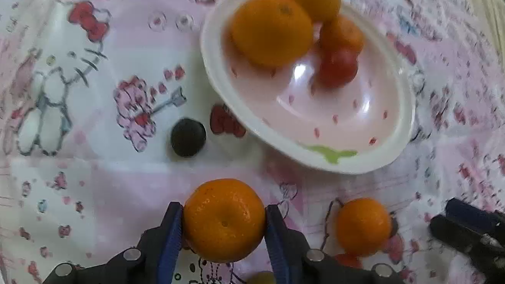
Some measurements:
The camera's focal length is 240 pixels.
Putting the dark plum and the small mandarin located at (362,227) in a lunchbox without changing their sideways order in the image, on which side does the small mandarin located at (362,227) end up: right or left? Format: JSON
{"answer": "right"}
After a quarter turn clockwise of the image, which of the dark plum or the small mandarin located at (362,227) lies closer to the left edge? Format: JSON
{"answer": "the small mandarin"}
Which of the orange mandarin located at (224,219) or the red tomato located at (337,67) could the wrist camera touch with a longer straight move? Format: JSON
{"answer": "the red tomato"}
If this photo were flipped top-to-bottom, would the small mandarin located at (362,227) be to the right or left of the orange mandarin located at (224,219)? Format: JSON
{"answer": "right"}
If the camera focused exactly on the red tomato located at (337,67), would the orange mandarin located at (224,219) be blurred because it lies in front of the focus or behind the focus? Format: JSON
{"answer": "in front of the focus"}
